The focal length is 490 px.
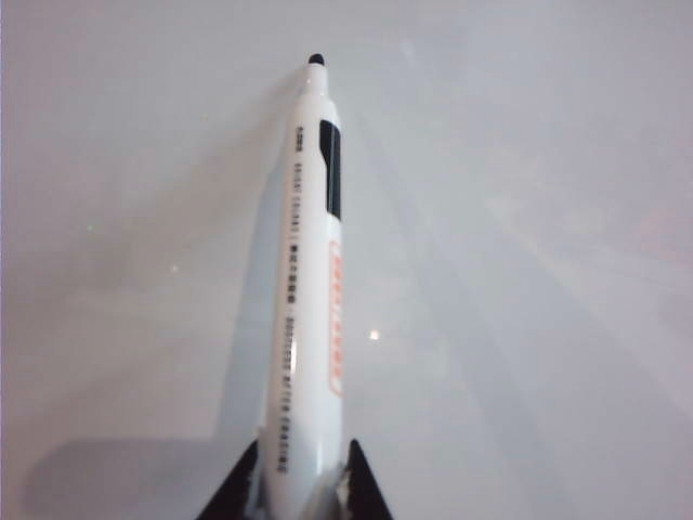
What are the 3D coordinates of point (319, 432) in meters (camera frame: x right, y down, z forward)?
(-0.006, 0.032, 0.089)

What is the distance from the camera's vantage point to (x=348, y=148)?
0.156m

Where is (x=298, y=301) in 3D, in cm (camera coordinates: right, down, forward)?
(-1.1, 0.9, 9.8)

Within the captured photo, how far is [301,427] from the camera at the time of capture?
88mm

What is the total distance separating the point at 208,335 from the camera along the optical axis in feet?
0.457

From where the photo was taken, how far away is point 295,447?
0.286ft

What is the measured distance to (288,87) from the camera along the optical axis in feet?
0.498

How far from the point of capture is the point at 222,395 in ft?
0.448

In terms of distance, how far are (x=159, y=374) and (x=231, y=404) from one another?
0.021m

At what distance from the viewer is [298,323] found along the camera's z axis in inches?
3.78

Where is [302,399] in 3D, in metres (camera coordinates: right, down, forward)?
(-0.009, 0.026, 0.090)

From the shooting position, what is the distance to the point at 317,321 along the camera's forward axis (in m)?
0.098

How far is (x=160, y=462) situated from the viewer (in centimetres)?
13.0

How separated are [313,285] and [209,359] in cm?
5.4
